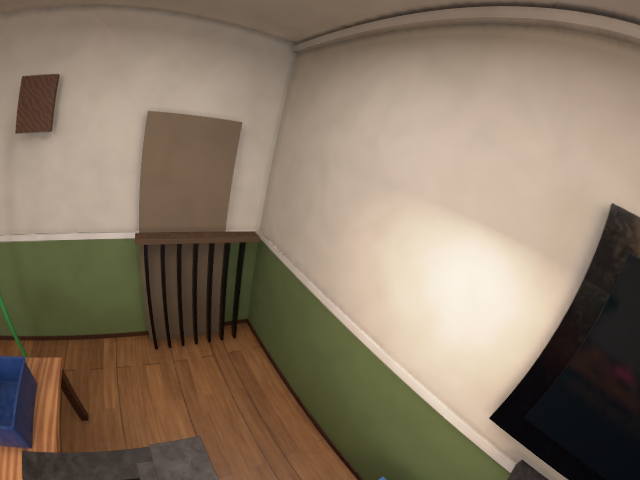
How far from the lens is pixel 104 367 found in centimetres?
158.8

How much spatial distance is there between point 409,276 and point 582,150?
86.3 centimetres

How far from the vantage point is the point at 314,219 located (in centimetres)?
171.2

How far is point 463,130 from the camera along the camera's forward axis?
0.898 metres

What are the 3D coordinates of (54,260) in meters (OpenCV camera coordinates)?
(-2.048, 0.158, 1.391)

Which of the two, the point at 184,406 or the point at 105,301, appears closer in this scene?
the point at 184,406

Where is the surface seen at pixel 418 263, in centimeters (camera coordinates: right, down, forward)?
(41.8, 10.0, 110.4)

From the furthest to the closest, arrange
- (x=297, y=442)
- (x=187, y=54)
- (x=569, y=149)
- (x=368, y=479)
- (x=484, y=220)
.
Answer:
1. (x=297, y=442)
2. (x=187, y=54)
3. (x=368, y=479)
4. (x=484, y=220)
5. (x=569, y=149)

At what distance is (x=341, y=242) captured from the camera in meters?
1.508

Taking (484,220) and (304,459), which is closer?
(484,220)

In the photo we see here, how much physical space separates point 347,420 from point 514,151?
169.4 centimetres

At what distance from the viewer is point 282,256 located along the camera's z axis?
2.031 metres

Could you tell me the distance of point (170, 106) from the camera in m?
1.555

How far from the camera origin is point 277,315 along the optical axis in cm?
215.5

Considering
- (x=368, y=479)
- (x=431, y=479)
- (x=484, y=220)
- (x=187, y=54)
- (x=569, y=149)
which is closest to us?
(x=569, y=149)

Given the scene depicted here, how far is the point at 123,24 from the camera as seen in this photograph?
3.518 ft

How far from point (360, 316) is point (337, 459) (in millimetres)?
1164

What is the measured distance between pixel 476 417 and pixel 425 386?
0.285 metres

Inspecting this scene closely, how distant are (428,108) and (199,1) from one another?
1502mm

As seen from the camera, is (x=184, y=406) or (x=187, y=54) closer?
(x=187, y=54)

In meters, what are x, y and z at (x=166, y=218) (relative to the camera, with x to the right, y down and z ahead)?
(-1.129, -0.158, 1.787)

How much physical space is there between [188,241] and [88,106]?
1.245 m

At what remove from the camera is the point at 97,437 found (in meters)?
1.044
